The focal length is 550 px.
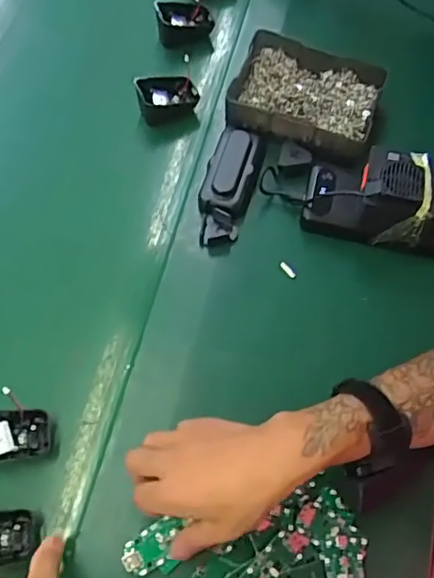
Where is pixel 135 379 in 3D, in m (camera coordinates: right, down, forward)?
(-0.076, 0.085, 0.515)

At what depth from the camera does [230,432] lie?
1.360ft

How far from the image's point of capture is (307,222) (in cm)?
57.1

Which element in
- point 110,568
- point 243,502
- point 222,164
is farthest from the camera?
point 222,164

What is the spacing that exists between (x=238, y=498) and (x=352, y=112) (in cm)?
44.6

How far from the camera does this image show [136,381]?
51.5 cm

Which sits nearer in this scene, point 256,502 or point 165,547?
point 256,502

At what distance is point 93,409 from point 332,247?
0.966 ft

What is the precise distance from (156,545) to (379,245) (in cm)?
36.5

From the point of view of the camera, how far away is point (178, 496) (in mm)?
389

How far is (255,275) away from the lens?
0.581 meters

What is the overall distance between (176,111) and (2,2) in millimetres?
316

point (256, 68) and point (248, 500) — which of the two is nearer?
point (248, 500)

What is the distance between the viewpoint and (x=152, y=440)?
0.448m

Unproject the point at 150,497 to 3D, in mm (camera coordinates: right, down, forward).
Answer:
(-50, 157, 408)

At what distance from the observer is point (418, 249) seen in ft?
1.862

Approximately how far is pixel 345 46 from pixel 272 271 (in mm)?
388

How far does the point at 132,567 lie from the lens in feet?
1.450

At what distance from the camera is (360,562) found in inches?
17.31

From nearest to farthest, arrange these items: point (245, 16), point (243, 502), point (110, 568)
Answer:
point (243, 502)
point (110, 568)
point (245, 16)

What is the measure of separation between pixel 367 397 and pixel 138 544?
225 millimetres

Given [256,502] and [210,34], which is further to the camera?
[210,34]

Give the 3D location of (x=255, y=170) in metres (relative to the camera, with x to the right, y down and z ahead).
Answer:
(0.041, -0.126, 0.597)
